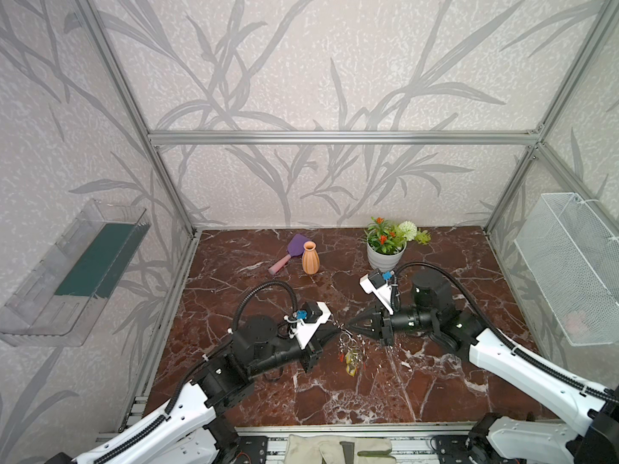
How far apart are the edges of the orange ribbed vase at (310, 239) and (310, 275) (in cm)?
12.7
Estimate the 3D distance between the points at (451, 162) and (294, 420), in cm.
92.6
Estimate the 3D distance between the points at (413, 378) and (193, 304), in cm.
71.5
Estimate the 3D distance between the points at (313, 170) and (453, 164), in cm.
47.4
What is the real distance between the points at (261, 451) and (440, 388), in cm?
48.8
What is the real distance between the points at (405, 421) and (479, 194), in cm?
81.9
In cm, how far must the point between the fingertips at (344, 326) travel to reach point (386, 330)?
9.9
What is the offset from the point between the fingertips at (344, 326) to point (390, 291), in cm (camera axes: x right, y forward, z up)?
9.1, -3.9, 8.0
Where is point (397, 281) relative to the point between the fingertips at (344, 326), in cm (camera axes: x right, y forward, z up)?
10.5, -4.1, 10.1
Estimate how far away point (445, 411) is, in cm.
81.8
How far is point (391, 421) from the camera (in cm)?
79.8
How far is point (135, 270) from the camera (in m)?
0.935
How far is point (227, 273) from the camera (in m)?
1.105
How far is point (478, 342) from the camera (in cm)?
53.9
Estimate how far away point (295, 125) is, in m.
0.952
